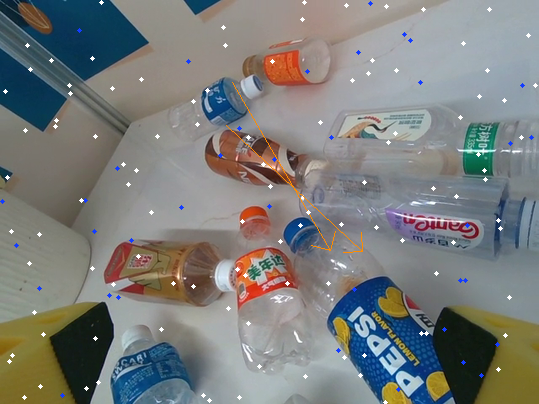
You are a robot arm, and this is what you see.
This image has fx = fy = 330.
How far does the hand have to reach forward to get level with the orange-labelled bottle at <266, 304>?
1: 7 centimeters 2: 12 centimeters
2
